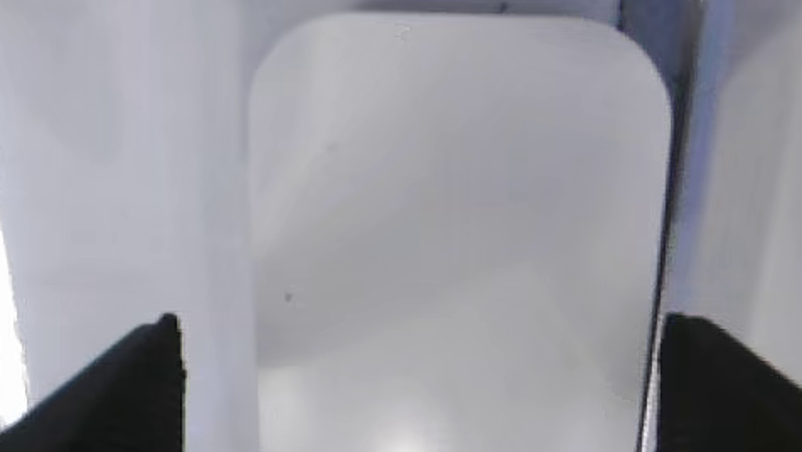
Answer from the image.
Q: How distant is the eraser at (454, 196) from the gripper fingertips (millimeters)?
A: 27
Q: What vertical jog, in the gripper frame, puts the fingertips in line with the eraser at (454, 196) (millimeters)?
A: 25 up
